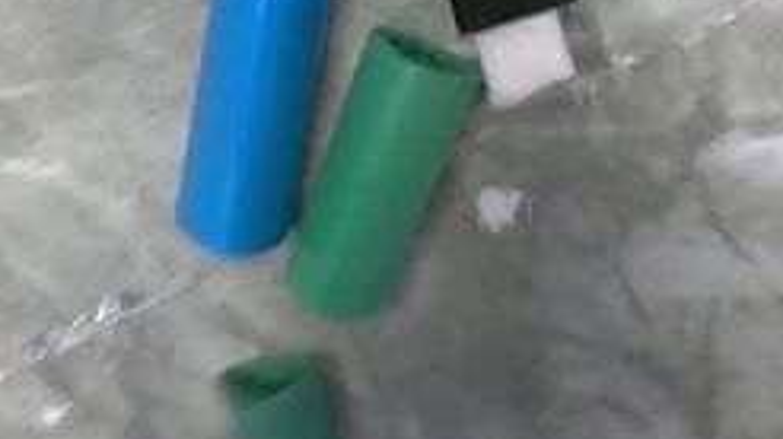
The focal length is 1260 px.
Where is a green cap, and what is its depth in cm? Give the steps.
Pixel: (415, 90)
Endpoints: (326, 159), (430, 198)
Span in the image = sqrt((430 - 326)^2 + (198 - 159)^2) = 111 px
Real span: about 1.2 cm
Distance from the camera = focal length * real span / span in the image = 1260 * 1.2 / 111 = 13.6 cm
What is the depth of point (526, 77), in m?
0.125
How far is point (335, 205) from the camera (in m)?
0.133
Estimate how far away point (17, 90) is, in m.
0.138
